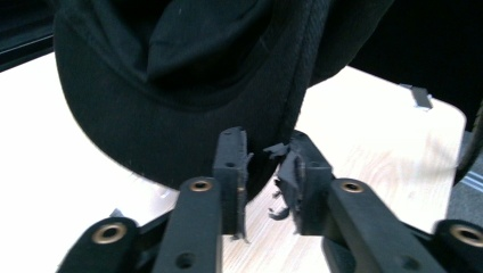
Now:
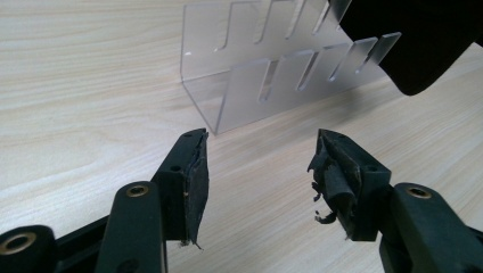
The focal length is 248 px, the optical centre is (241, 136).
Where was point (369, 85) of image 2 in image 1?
hidden
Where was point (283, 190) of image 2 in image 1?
out of view
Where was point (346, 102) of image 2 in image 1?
hidden
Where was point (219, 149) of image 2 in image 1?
out of view
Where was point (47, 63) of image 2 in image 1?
out of view
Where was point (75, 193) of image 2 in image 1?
out of view
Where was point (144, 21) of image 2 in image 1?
out of view
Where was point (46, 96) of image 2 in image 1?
out of view
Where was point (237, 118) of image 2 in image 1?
out of view
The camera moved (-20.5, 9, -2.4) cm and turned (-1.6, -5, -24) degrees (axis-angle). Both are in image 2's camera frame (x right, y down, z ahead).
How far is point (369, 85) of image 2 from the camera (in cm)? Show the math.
In image 1: hidden, so can't triangulate
Depth by eye ≈ 29.2 cm
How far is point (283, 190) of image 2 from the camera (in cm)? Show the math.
In image 1: out of view, so can't triangulate
Depth by eye ≈ 18.1 cm
